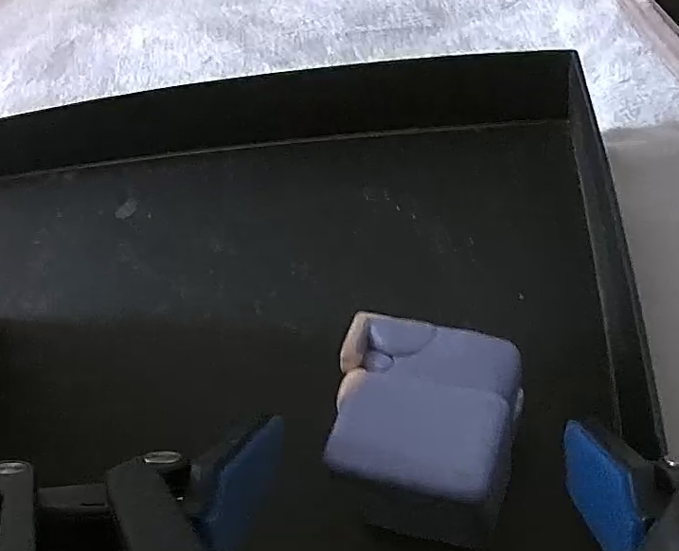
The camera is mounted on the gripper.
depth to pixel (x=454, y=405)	15.3cm
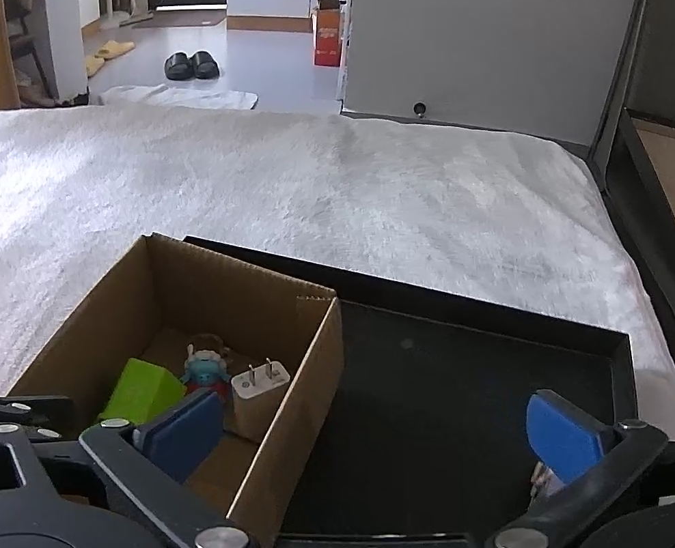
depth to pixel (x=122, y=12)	268.1cm
